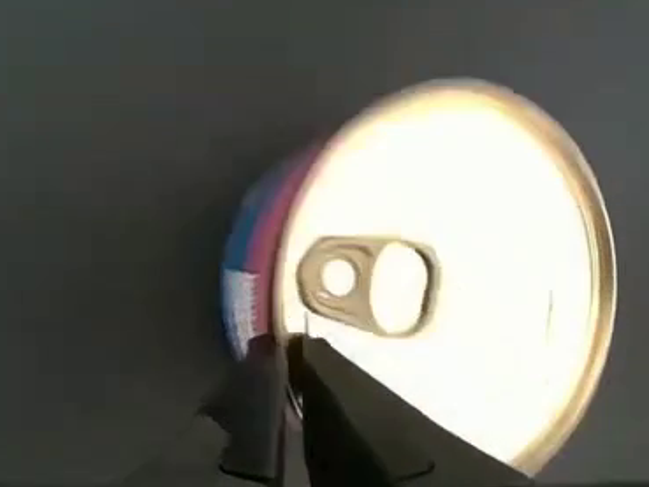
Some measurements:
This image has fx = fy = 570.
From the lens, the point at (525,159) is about 13.0 centimeters away.
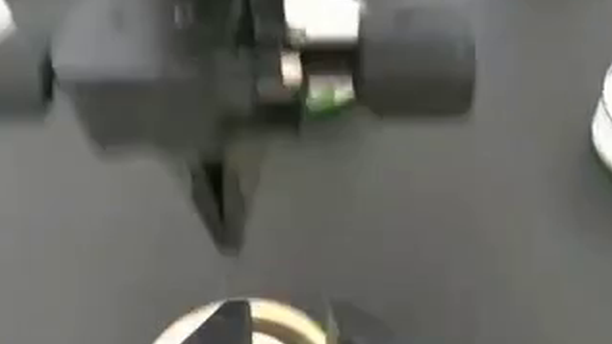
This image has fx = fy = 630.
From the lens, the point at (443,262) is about 31.8 centimeters away.
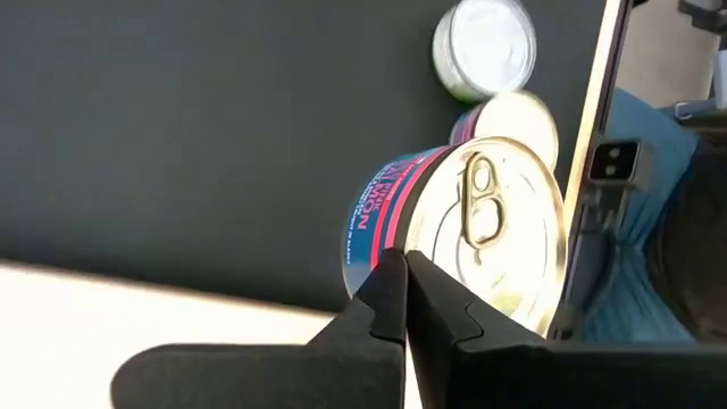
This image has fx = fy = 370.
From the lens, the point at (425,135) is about 32.0 centimeters away.
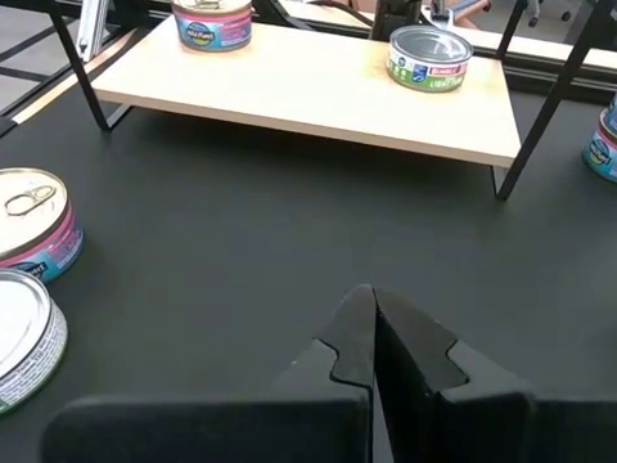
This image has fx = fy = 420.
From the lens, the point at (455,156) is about 35.4 centimeters away.
